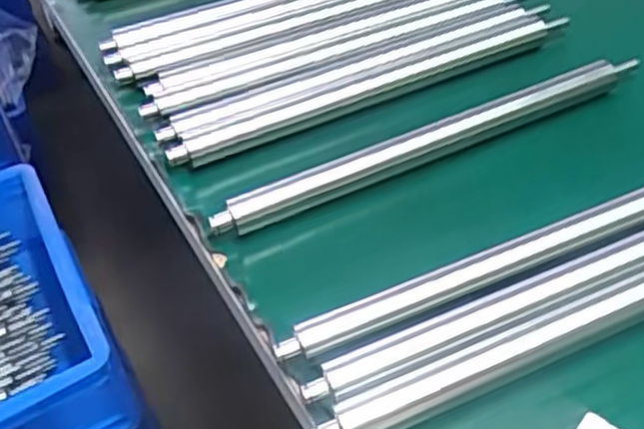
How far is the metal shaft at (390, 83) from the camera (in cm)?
47.4
